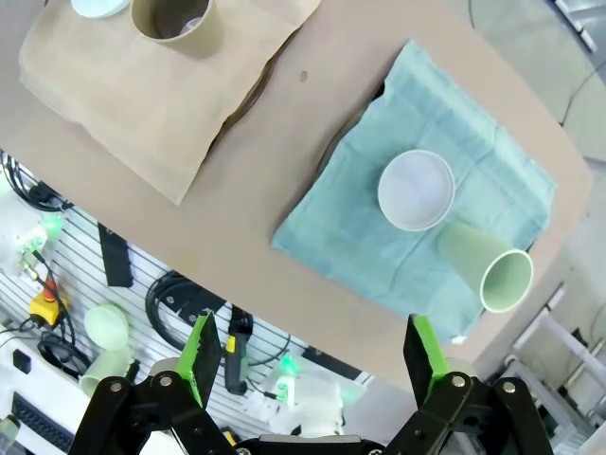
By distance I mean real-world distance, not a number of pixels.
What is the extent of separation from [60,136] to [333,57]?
44.8cm

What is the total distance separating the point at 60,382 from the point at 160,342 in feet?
1.12

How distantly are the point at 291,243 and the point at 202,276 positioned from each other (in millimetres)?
157

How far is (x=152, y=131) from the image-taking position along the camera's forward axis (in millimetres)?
441

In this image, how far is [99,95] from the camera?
41.3 centimetres

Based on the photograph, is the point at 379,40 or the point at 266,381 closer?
the point at 379,40

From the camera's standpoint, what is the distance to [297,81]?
1.475ft

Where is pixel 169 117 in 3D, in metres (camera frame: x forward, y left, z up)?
(0.445, 0.192, 0.172)

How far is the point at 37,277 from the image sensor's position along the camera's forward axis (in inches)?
23.45

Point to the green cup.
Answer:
(493, 265)

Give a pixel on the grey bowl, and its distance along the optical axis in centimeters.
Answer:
(416,191), 48.3 centimeters

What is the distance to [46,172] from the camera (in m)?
0.46

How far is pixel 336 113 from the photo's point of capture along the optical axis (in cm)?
46.7

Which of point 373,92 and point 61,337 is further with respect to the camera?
point 61,337

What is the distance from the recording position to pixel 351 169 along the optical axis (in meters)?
0.48

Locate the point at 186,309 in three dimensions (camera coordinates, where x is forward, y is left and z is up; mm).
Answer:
(693, 252, -154)

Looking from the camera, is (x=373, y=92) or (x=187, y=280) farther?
(x=187, y=280)

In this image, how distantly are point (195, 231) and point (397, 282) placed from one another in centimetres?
32.8

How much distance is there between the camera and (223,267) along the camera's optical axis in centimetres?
53.0
